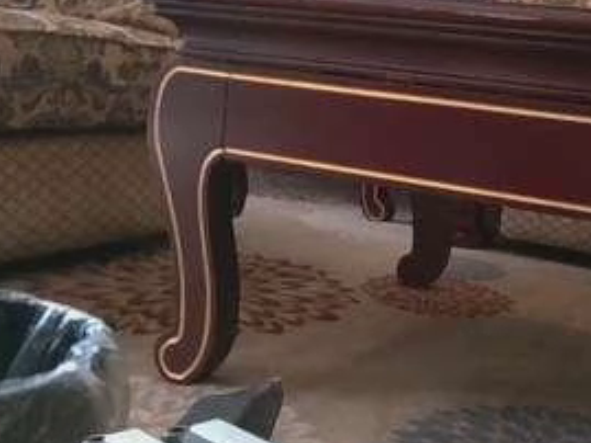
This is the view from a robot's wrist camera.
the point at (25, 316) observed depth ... 23 inches
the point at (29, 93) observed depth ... 57 inches
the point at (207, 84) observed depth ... 43 inches
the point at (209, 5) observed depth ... 41 inches
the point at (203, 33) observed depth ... 42 inches
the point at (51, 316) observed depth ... 23 inches
